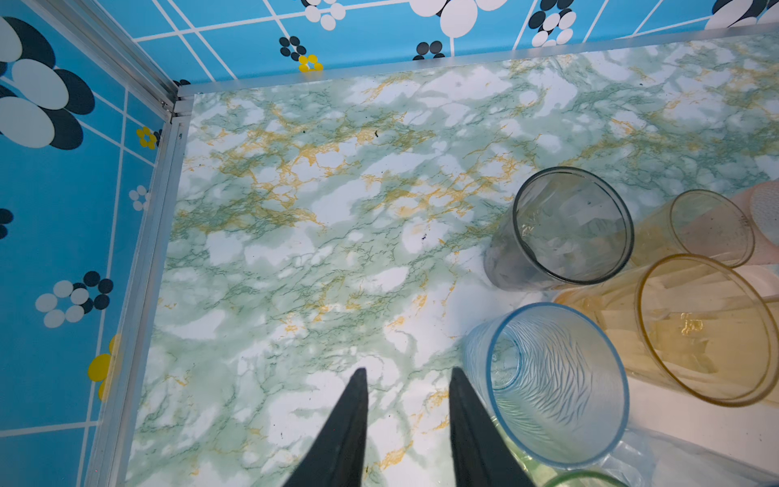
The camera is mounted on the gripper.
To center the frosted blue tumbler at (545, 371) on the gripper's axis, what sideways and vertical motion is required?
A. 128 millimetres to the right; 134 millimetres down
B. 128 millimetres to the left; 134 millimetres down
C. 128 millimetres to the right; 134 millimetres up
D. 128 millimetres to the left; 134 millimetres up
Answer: A
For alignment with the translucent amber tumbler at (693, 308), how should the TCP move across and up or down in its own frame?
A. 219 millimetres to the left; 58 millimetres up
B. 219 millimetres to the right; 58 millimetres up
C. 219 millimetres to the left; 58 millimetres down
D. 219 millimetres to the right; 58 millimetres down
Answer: D
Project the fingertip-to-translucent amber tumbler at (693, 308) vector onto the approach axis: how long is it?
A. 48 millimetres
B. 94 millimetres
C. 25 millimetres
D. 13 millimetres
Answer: B
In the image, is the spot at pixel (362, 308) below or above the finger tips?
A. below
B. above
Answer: B
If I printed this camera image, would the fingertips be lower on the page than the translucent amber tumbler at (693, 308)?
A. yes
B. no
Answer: A
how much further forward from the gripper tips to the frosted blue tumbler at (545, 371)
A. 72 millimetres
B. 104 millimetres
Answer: B
